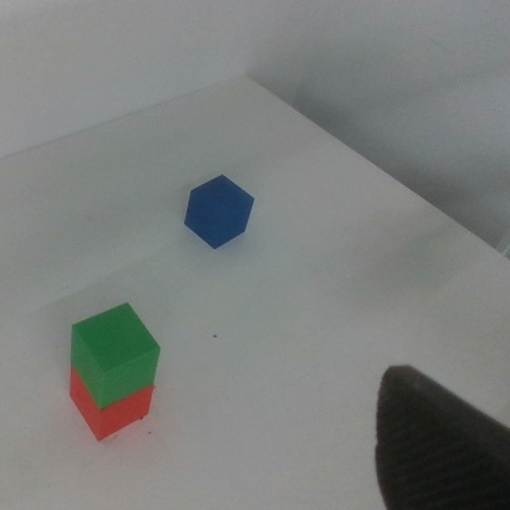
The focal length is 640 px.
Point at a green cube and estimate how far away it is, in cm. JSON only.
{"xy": [114, 344], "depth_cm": 47.3}
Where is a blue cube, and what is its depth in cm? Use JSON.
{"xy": [221, 203], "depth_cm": 67.0}
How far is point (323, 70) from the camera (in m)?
1.035
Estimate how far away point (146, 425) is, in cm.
54.4
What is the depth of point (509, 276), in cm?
71.2
